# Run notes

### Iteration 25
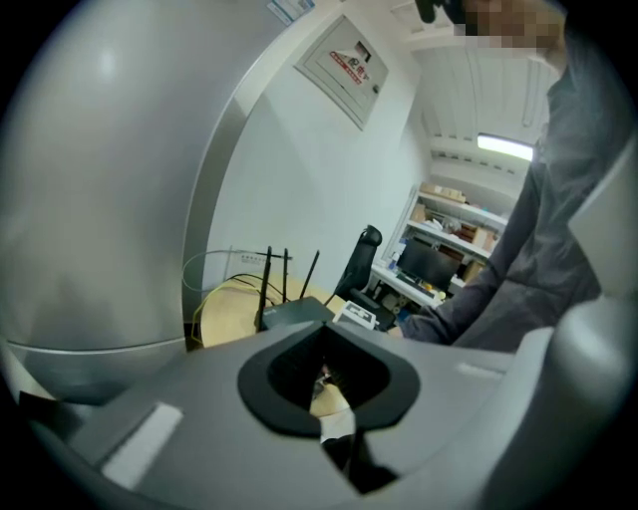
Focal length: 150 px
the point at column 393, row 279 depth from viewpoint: 57.2 inches
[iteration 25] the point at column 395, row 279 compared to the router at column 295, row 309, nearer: the router at column 295, row 309
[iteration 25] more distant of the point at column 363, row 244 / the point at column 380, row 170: the point at column 363, row 244

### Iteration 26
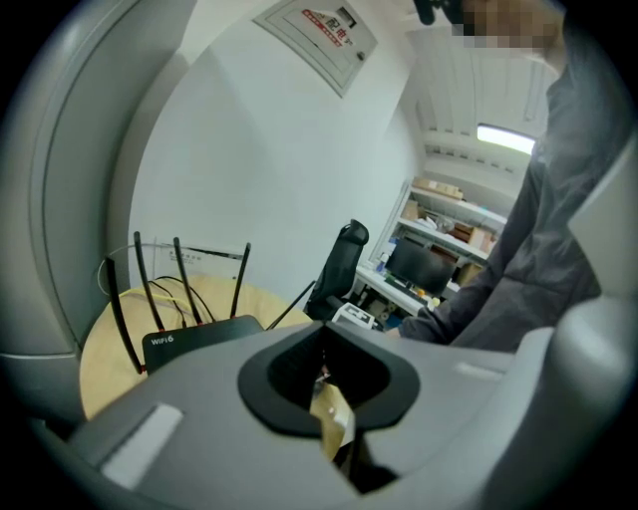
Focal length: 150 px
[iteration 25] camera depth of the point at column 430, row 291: 54.9 inches
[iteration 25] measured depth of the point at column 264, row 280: 11.7 inches
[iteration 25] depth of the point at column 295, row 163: 22.1 inches
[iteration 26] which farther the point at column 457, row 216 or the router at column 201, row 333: the point at column 457, row 216
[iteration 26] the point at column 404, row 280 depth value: 53.1 inches
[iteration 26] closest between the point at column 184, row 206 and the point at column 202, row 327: the point at column 202, row 327
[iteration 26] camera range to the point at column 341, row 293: 47.2 inches
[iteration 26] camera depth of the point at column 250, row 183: 17.6 inches
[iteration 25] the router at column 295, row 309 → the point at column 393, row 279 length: 51.7 inches
